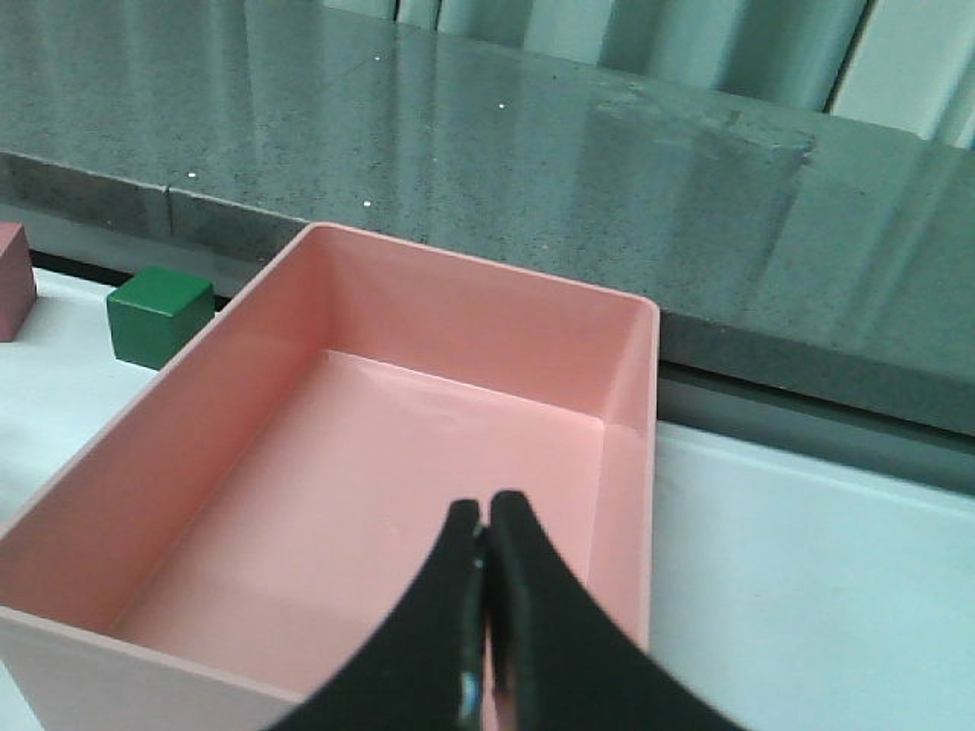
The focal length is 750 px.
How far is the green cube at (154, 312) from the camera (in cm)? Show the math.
Actual size ≈ 7.2 cm
Endpoints: (114, 351), (192, 275)
Size in pixels = √((192 - 114)² + (351 - 275)²) = 109 px
Distance = focal length × actual size / size in pixels = 750 × 7.2 / 109 = 49.5 cm
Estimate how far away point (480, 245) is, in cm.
54.0
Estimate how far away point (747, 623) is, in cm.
42.3
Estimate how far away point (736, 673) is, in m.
0.40
